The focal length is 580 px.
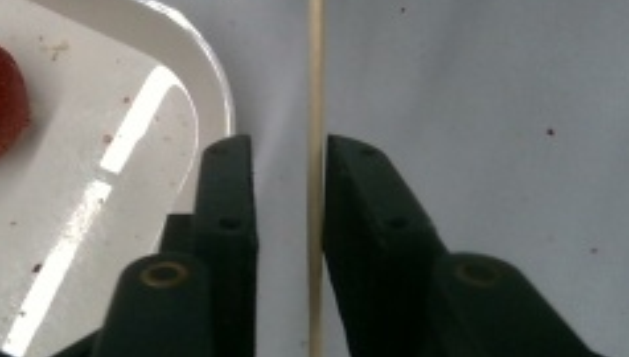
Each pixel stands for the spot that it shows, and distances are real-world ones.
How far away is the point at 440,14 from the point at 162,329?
0.385 feet

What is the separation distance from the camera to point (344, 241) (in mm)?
88

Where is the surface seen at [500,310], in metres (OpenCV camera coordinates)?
(0.020, 0.014, 0.066)

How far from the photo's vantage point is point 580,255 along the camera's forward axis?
15.1 cm

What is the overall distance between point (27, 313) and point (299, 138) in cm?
7.8

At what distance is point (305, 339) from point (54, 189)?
0.231ft

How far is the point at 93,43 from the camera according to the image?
134 millimetres

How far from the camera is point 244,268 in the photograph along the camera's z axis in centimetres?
7.3

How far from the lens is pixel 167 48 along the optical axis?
131 mm

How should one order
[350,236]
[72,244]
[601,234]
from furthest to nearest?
[601,234] > [72,244] > [350,236]

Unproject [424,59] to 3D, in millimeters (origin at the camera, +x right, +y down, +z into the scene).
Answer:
(27, -30, 149)

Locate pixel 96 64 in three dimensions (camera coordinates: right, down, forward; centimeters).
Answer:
(-5.4, -2.8, 13.4)

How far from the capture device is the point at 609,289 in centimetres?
15.1

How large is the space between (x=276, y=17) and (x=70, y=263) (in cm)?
7.9

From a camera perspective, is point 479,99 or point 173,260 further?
point 479,99

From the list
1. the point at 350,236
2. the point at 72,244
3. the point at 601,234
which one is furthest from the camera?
the point at 601,234

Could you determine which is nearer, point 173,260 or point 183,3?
point 173,260

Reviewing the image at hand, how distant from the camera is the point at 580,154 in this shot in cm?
15.3

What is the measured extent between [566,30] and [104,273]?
130mm

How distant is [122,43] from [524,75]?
0.101 metres

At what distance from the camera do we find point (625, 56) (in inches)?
6.14

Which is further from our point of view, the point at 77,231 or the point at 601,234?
the point at 601,234

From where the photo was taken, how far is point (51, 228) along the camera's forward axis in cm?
13.0
